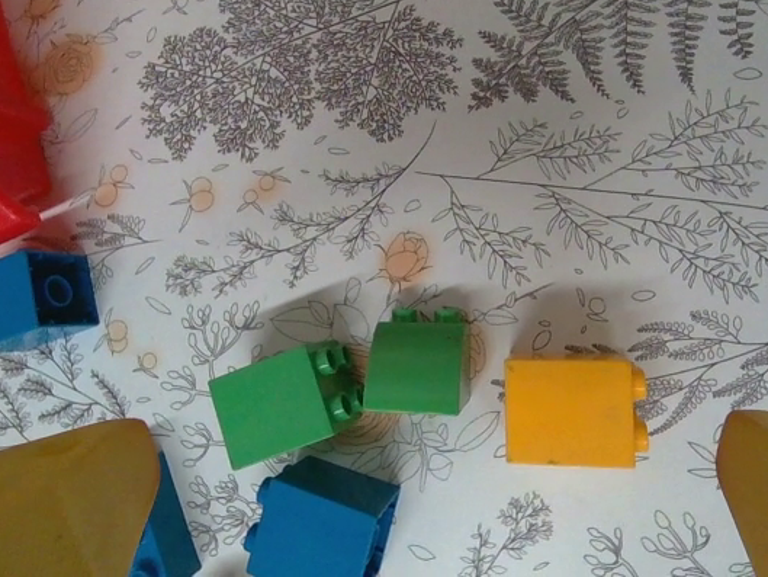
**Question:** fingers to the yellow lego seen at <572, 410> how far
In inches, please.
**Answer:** 3.6 inches.

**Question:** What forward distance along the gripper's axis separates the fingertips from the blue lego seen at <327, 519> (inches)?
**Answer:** 2.2 inches.

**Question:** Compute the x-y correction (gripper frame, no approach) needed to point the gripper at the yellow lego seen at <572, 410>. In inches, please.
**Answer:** Right by 1.7 inches and down by 2.0 inches.

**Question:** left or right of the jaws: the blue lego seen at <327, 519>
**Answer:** Left.

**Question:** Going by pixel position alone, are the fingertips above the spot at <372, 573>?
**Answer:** Yes.

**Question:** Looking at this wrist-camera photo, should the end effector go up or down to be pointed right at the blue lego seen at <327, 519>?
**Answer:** Down.

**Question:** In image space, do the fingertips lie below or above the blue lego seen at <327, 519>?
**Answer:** Above.

